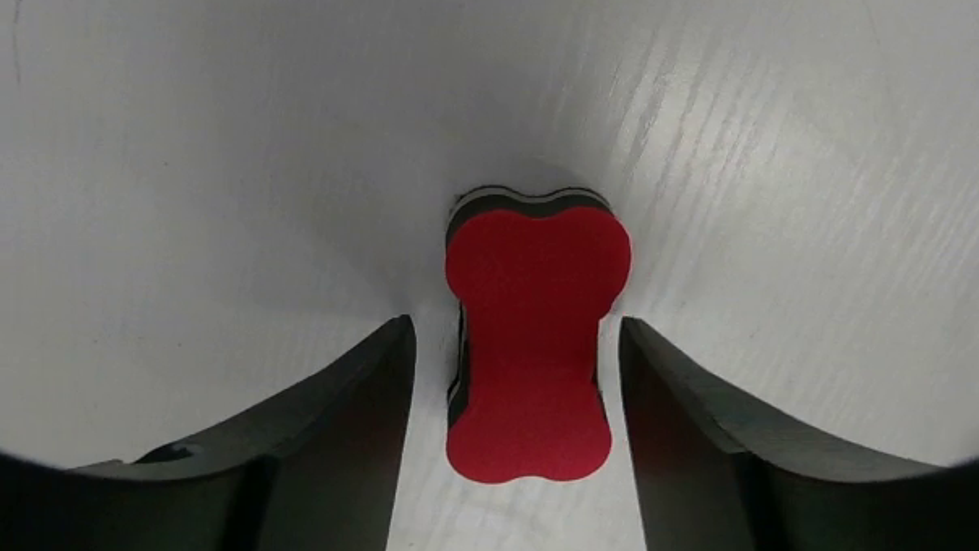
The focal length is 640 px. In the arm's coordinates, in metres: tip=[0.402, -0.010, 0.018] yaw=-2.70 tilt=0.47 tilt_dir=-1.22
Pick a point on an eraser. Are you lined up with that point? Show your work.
Eraser: pixel (534, 345)
Going straight down, the gripper lands at: (515, 329)
Offset right in the image ~ 0.004 m
Offset up in the image ~ 0.001 m
Image right, in the arm's axes = (cos(yaw), sin(yaw)) = (cos(-2.70), sin(-2.70)) = (-0.904, -0.427)
Image up, in the arm's axes = (-sin(yaw), cos(yaw)) = (0.427, -0.904)
Move = offset right * image right + offset up * image up = 0.004 * (-0.904, -0.427) + 0.001 * (0.427, -0.904) = (-0.003, -0.003) m
Target = tip + move = (0.402, -0.010) + (-0.003, -0.003) = (0.399, -0.013) m
Distance to move = sqrt((-0.003)**2 + (-0.003)**2) = 0.004 m
Lined up (within 0.02 m)? 0.004 < 0.02, so yes
